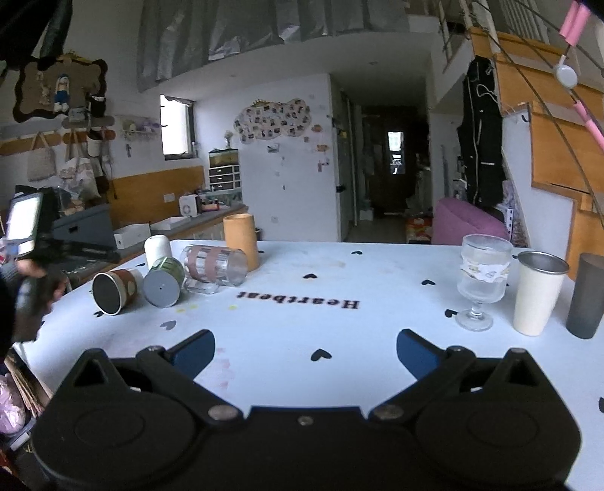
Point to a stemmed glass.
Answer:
(481, 280)

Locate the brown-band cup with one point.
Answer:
(115, 289)

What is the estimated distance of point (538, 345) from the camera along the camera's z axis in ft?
0.881

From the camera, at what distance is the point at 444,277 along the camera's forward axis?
49.7 centimetres

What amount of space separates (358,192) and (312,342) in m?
3.818

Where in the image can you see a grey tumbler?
(587, 295)

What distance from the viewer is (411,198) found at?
163.52 inches

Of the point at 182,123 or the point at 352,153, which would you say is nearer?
the point at 182,123

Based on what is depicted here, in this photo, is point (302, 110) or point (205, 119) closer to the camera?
point (302, 110)

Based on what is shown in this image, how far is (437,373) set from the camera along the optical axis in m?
0.070

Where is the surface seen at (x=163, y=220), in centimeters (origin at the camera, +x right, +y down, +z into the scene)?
(-133.9, -38.6, 234.2)

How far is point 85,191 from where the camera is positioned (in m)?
1.455

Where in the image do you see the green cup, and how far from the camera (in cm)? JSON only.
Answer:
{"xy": [164, 283], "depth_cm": 44.0}

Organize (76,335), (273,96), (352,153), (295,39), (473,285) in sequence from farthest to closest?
(352,153) → (273,96) → (295,39) → (76,335) → (473,285)

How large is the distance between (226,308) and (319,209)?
2602 millimetres

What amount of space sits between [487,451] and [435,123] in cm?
289.6

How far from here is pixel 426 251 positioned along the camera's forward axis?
64.0 centimetres

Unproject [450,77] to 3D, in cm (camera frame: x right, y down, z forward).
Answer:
(86.5, -112.7, 127.5)

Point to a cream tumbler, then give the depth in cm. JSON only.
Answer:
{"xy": [538, 293], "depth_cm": 26.4}

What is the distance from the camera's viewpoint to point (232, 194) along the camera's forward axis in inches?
118.15

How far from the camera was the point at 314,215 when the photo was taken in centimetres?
299.6

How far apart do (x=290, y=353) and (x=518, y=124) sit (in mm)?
902
